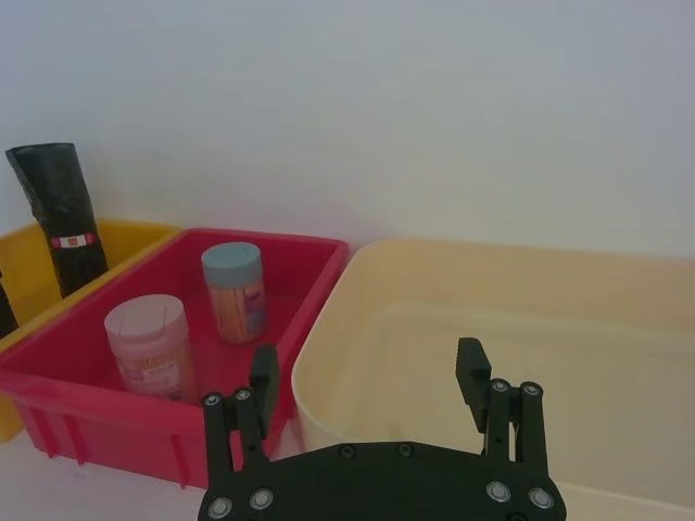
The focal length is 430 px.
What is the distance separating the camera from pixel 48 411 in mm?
243

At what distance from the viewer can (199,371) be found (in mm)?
339

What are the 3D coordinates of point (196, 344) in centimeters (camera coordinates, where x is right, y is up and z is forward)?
(-13.2, -7.3, 36.7)

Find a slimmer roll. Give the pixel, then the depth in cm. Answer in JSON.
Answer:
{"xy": [60, 212], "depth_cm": 38.1}

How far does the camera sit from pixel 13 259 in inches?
16.96

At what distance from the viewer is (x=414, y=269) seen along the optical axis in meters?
0.398

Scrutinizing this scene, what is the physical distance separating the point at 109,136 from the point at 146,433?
0.329 meters

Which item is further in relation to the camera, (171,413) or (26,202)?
(26,202)

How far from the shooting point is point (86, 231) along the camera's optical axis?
15.75 inches

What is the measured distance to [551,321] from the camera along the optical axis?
14.98 inches

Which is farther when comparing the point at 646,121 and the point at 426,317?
the point at 426,317

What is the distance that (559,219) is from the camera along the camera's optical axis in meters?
0.364

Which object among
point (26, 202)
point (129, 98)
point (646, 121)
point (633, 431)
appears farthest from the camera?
point (26, 202)

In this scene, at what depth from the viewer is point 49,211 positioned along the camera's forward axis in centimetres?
37.9

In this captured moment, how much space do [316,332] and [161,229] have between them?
0.262 metres

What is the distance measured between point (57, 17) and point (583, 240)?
516mm

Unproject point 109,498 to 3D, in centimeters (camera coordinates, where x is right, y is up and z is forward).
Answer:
(-14.2, -14.1, 24.9)

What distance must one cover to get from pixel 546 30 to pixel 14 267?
0.529m
